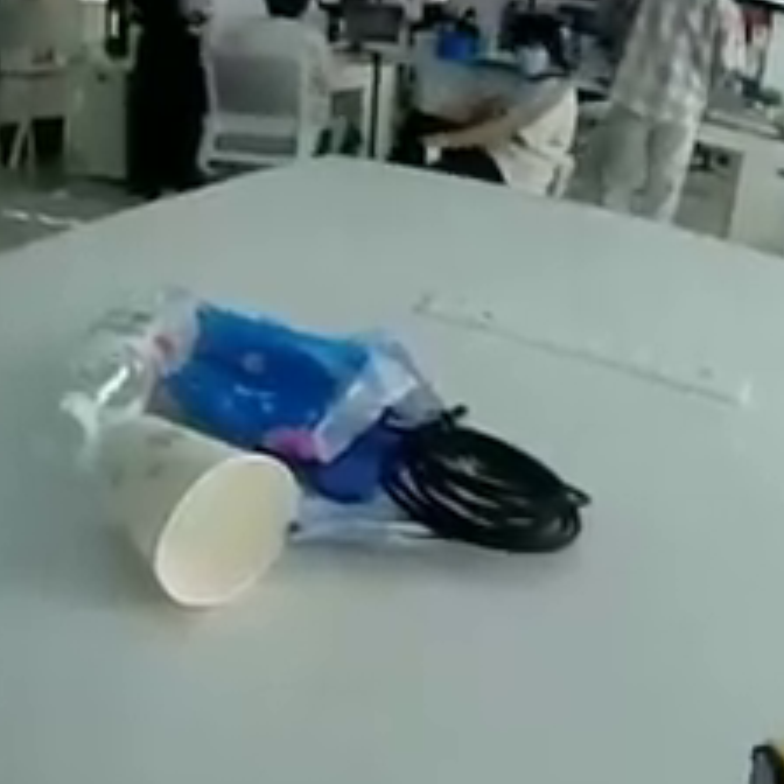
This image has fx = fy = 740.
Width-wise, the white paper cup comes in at 8.7 cm.
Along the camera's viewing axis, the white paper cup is 30.8 cm out.
